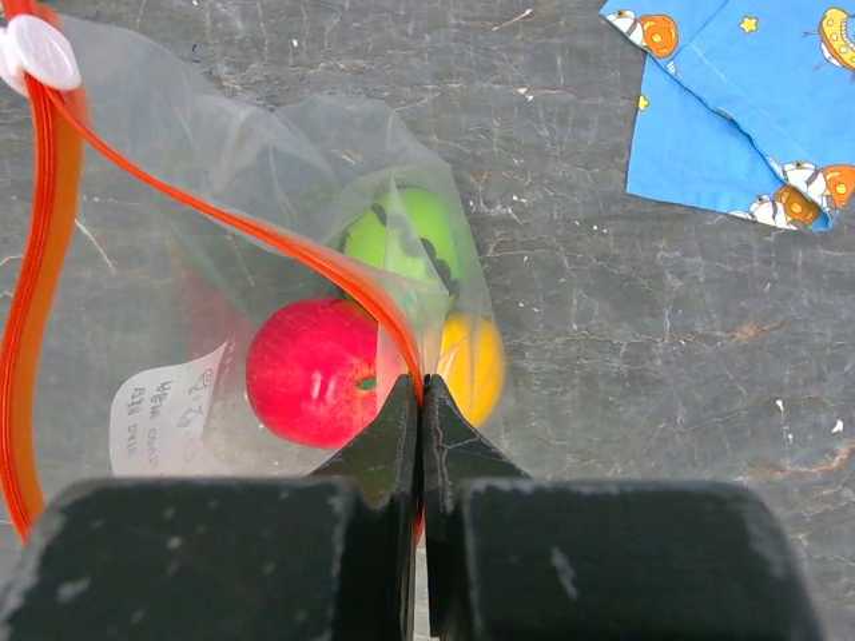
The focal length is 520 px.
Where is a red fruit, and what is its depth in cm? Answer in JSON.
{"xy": [313, 353], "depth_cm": 25.7}
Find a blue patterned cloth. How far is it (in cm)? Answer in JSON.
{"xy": [743, 134], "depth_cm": 37.7}
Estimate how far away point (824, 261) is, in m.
0.382
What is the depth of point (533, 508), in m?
0.033
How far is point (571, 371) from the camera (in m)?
0.359
